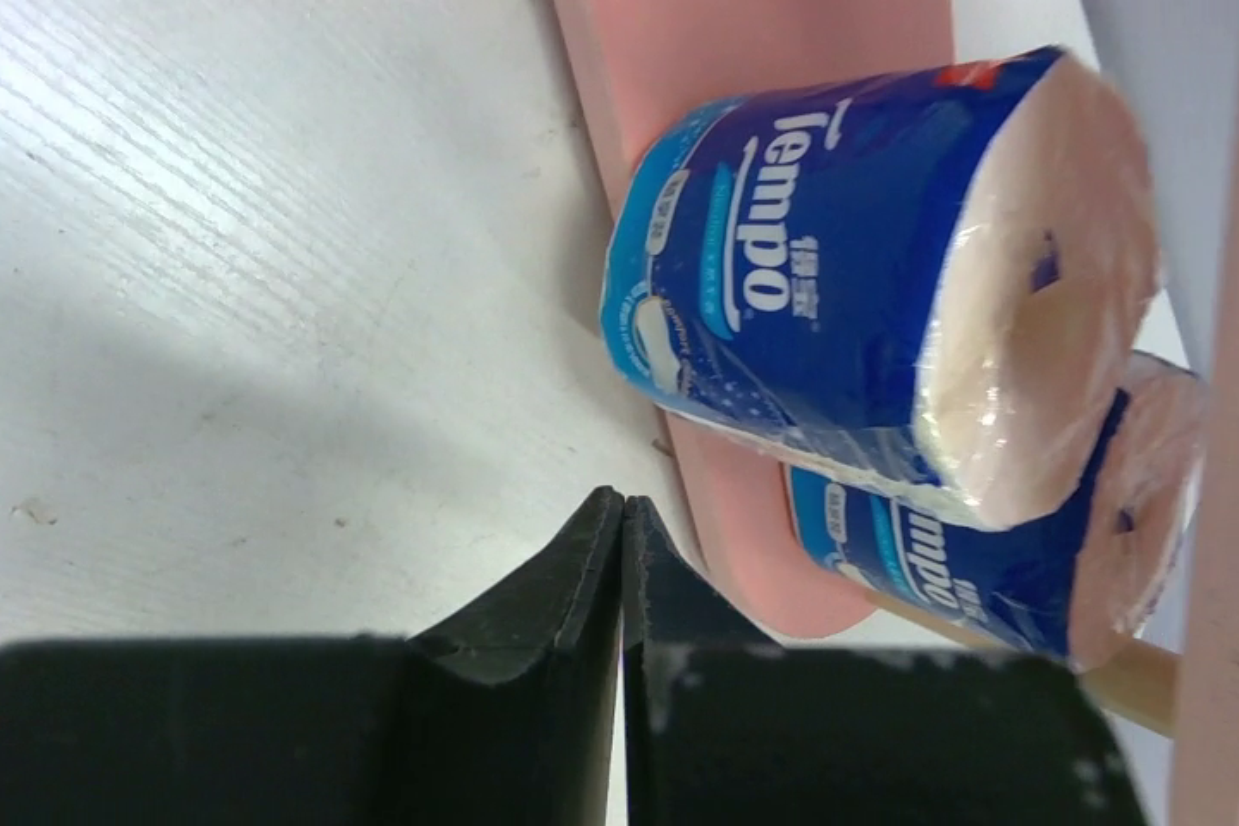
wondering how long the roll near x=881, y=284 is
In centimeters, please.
13.9 centimeters
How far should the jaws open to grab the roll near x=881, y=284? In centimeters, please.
9.6 centimeters
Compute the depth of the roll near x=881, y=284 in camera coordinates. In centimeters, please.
14.7 centimeters
